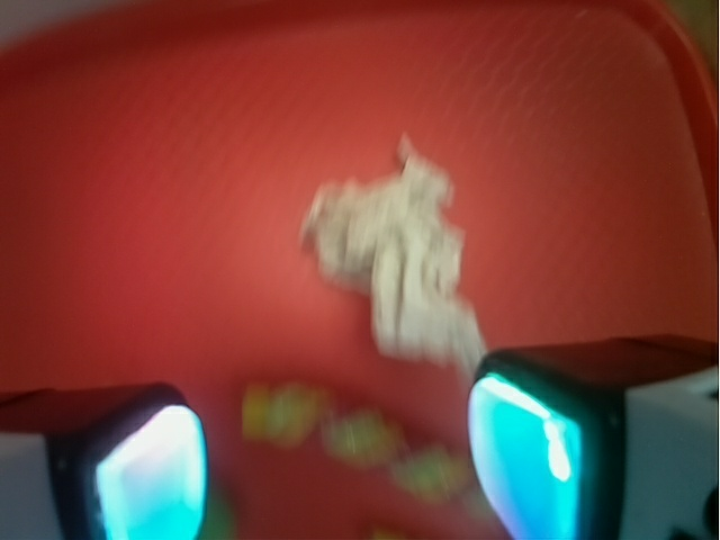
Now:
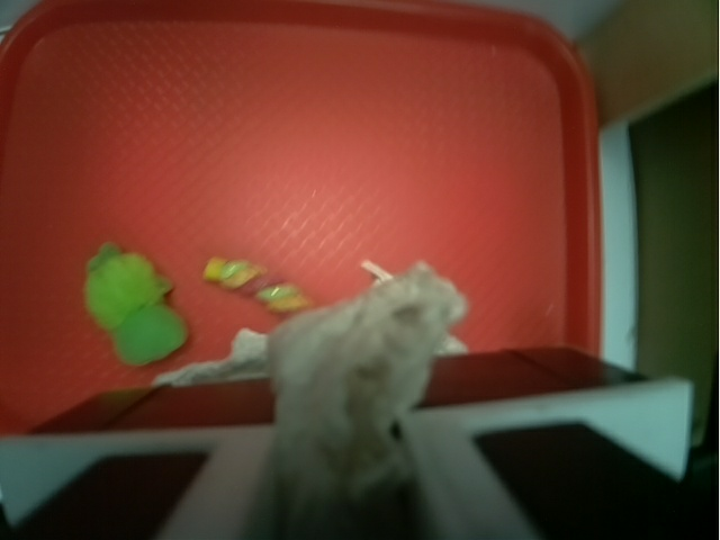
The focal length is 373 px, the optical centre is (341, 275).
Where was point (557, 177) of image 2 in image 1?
[683, 165]
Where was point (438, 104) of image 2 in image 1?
[510, 96]
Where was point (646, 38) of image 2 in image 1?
out of view
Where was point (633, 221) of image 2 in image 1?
out of view
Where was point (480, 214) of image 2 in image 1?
[599, 239]
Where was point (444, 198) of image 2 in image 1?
[547, 228]
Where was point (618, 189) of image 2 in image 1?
out of view
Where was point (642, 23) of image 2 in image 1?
out of view
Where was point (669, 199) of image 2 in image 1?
out of view
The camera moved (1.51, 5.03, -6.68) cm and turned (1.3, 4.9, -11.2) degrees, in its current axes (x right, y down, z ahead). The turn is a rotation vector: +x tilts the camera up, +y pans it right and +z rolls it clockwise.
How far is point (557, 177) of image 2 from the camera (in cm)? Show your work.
In image 1: (683, 165)
Lens distortion: too large to triangulate
Estimated depth ≈ 25.4 cm
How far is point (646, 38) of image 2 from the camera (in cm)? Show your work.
In image 1: out of view, so can't triangulate
Estimated depth ≈ 19.4 cm
